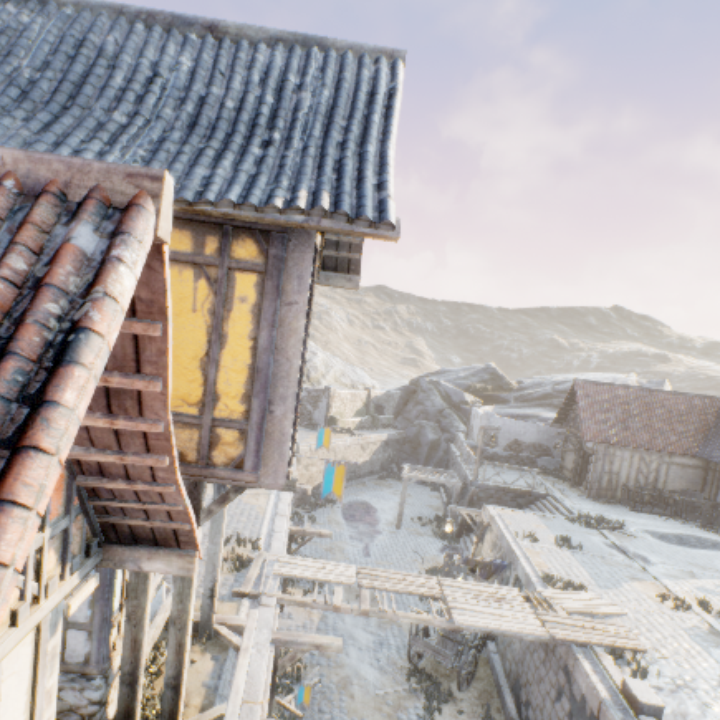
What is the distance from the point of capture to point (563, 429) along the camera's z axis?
33.7 metres

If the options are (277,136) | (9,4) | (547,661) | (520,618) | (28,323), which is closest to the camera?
(28,323)

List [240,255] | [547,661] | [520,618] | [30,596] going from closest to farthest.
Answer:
[30,596], [240,255], [520,618], [547,661]

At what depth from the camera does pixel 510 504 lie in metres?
27.4

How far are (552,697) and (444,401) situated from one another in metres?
33.5

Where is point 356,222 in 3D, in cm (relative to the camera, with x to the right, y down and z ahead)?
(-5, -141, 576)

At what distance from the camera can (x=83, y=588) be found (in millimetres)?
5257

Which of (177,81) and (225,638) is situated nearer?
(177,81)

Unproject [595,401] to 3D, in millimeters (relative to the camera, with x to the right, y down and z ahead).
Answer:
(12694, 2408, 29459)

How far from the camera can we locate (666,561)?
18.4 metres

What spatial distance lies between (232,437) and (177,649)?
10.5ft

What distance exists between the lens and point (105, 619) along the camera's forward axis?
21.2ft

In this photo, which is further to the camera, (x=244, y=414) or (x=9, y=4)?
(x=9, y=4)

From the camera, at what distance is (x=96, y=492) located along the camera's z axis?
4.40 m

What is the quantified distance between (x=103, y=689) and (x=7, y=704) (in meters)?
3.25

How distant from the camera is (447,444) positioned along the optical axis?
41396 millimetres

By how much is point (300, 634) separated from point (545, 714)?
637cm

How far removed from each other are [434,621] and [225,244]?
927 cm

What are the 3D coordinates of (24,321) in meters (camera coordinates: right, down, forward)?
(-1.36, -0.15, 2.09)

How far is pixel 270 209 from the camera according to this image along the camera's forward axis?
5.68 m

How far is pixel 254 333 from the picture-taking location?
6073mm

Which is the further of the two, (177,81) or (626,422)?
(626,422)

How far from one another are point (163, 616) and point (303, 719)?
6.34m
